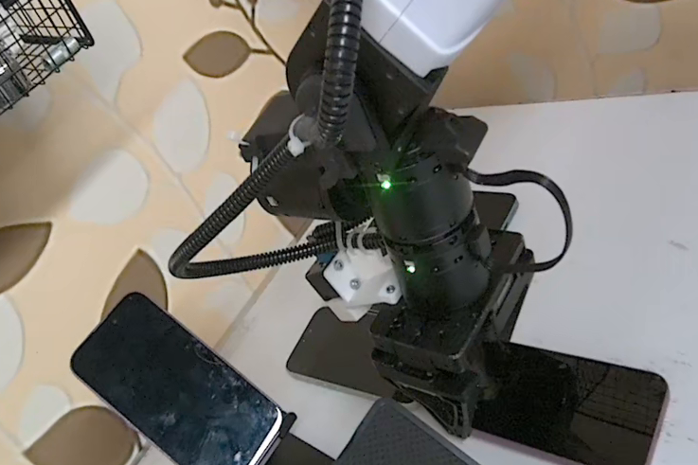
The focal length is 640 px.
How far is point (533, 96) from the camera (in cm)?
75.0
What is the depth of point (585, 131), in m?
0.595
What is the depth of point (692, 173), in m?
0.496
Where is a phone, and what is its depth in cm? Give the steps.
Location: (152, 370)
Opposite edges: (99, 325), (261, 464)
Span in the image = √((261 − 99)² + (464 − 325)²) = 213 px
Physical span ≈ 14.7 cm
Distance from the camera = focal length × physical span / span in the image = 640 × 14.7 / 213 = 44.2 cm
